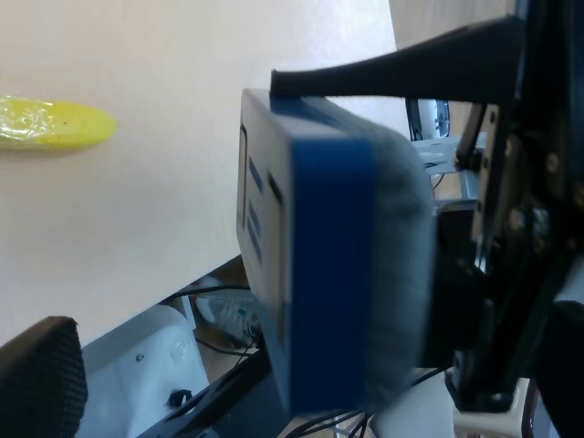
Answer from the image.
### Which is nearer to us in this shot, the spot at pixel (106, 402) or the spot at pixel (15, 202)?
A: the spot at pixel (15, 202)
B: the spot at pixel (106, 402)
A

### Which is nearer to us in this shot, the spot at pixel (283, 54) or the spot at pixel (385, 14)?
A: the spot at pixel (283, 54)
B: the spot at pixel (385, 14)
A

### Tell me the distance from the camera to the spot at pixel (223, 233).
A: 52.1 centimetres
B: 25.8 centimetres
A

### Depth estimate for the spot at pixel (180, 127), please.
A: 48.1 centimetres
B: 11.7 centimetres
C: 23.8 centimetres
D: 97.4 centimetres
A

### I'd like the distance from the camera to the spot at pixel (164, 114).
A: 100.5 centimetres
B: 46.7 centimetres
B

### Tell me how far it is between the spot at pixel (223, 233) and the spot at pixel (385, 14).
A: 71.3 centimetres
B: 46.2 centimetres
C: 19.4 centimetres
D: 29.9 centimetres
B

